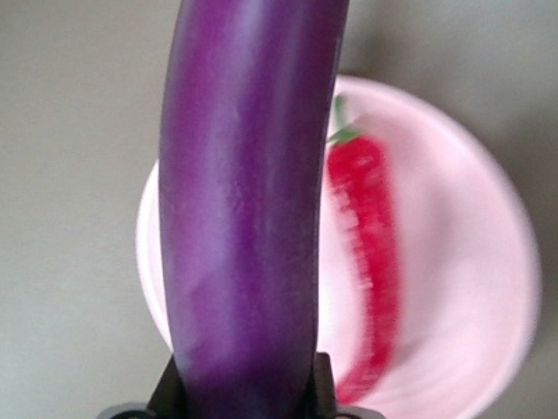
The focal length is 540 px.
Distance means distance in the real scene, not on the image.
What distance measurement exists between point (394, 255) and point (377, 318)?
3.6 centimetres

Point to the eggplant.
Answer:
(252, 171)

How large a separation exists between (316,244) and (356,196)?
0.475 ft

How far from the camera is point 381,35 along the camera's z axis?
0.24 metres

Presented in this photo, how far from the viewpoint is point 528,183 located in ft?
0.81

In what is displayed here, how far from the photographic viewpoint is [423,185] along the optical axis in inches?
10.10

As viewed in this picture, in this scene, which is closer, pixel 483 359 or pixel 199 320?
pixel 199 320

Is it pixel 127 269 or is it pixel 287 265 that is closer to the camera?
pixel 287 265

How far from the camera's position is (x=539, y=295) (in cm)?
26.3

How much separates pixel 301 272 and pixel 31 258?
0.30m

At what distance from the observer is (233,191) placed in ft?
0.35

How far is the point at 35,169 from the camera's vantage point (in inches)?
13.22

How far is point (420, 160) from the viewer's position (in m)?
0.25

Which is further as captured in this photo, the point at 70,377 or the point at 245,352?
the point at 70,377

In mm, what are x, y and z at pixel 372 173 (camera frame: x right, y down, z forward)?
(45, -18, 259)

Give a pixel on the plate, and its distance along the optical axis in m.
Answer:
(462, 255), 0.263 m

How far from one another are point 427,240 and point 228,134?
187 mm

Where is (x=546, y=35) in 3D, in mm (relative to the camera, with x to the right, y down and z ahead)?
(113, -73, 221)

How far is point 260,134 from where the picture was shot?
0.10 m
